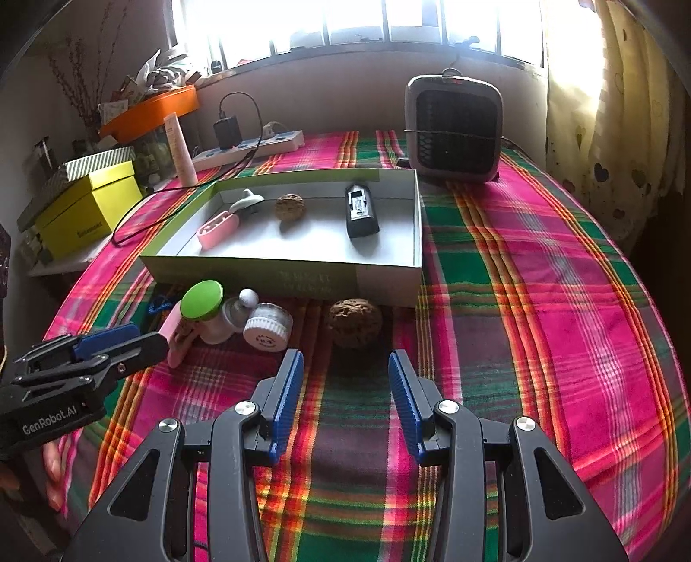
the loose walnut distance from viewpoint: 0.139 meters
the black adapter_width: 0.023 meters
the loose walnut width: 0.030 meters
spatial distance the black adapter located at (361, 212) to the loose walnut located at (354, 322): 0.112 meters
